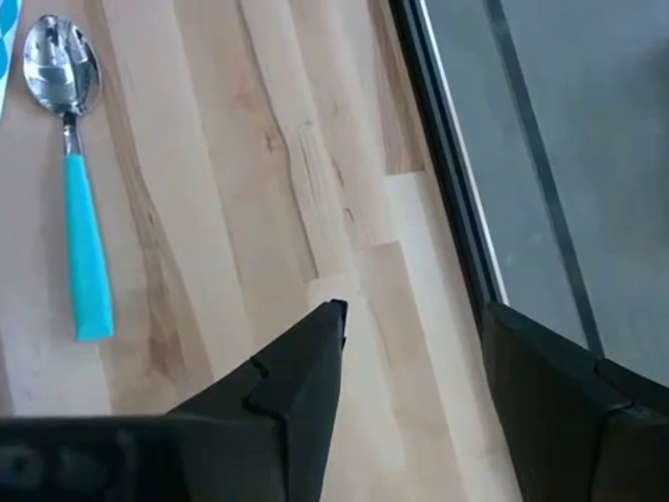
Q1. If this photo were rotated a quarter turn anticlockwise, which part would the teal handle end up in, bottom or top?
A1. bottom

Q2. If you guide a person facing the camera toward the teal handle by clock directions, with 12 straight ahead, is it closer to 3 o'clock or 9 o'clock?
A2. 3 o'clock

